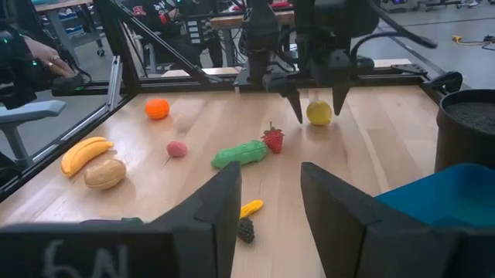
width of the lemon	4.6 centimetres
